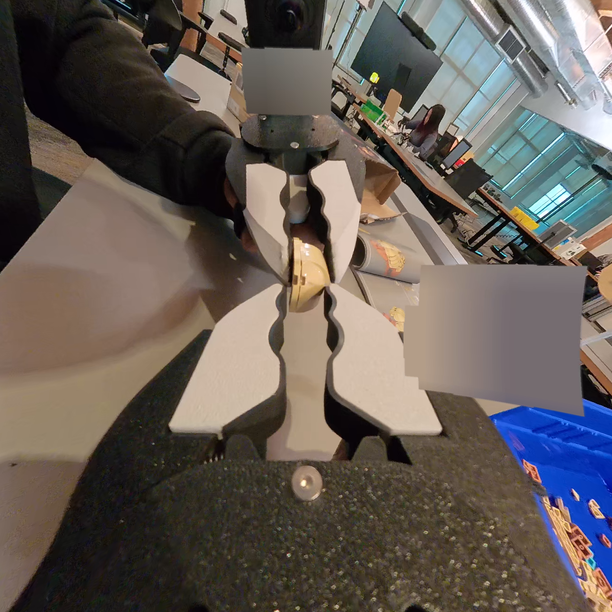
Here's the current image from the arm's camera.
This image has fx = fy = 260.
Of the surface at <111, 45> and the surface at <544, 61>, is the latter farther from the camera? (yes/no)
Yes.
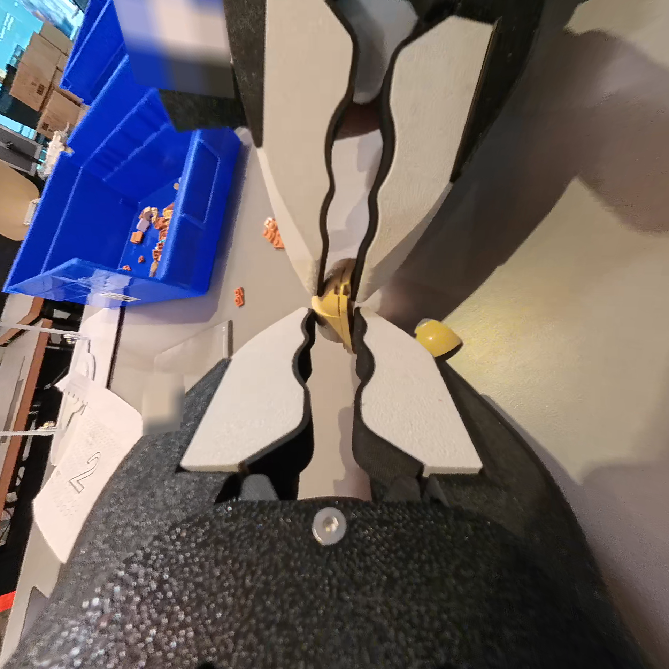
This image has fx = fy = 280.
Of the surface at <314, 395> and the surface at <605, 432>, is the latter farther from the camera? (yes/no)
No.
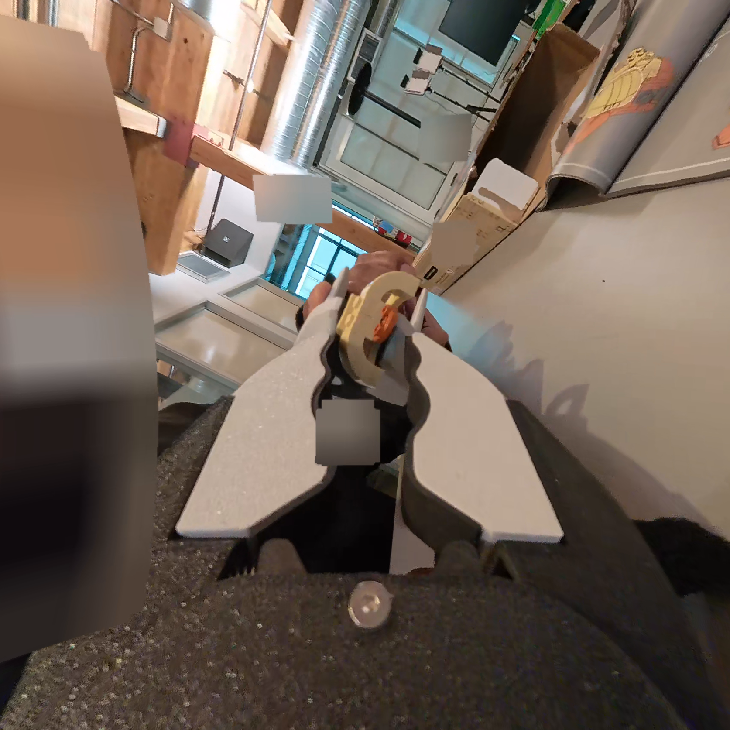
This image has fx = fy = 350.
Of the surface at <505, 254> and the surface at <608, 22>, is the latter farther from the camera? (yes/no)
Yes.
